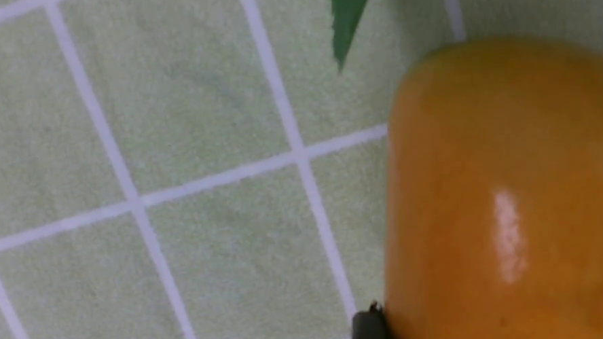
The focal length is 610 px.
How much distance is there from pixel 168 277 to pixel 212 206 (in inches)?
0.84

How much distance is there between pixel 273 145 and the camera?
0.455ft

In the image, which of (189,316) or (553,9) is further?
(189,316)

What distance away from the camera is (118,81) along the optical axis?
0.452ft

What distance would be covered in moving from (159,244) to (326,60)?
58 millimetres

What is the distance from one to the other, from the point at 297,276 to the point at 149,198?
0.128 ft

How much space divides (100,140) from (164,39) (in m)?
0.03

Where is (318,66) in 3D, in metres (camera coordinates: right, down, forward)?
(0.004, -0.022, 0.134)

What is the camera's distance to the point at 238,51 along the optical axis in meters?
0.14

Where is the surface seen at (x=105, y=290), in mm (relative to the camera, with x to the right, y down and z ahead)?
(-48, 29, 149)

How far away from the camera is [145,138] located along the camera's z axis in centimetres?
14.0

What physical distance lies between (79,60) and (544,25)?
99 millimetres

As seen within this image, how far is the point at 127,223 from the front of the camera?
0.14 metres

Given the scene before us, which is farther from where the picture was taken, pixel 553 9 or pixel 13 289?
pixel 13 289

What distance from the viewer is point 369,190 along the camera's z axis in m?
0.14

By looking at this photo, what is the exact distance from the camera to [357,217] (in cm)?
14.2

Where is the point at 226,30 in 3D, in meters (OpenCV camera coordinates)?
(-0.016, -0.030, 0.134)

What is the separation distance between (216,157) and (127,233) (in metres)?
0.03

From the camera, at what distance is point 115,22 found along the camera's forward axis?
0.14 metres

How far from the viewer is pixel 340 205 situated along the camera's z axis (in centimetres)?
14.1
